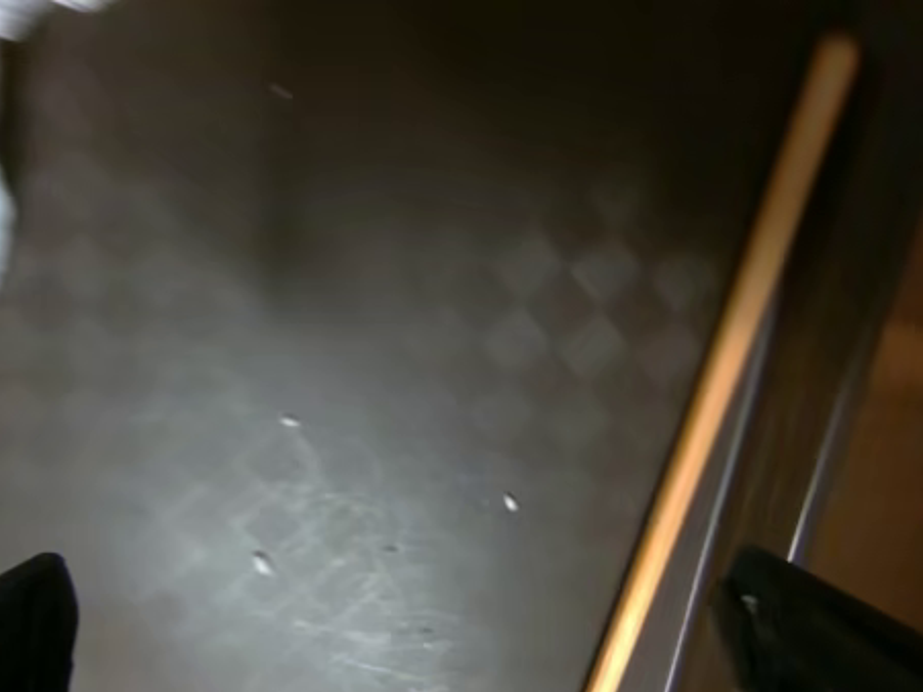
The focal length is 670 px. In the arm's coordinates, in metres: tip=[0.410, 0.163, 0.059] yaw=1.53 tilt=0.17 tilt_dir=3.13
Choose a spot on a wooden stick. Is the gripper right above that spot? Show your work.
Wooden stick: pixel (833, 64)
Going straight down, the gripper lands at: (387, 438)
Offset right in the picture ~ 0.089 m
Offset up in the picture ~ 0.084 m
Picture right, in the arm's axes = (cos(yaw), sin(yaw)) = (cos(1.53), sin(1.53)) = (0.041, 0.999)
Picture up, in the arm's axes = (-sin(yaw), cos(yaw)) = (-0.999, 0.041)
Move = offset right * picture right + offset up * picture up = 0.089 * (0.041, 0.999) + 0.084 * (-0.999, 0.041) = (-0.080, 0.092) m
New position = tip + move = (0.410, 0.163) + (-0.080, 0.092) = (0.330, 0.255) m
Distance to move = sqrt((-0.080)**2 + 0.092**2) = 0.122 m
Lined up (within 0.02 m)? 0.122 >= 0.02, so no
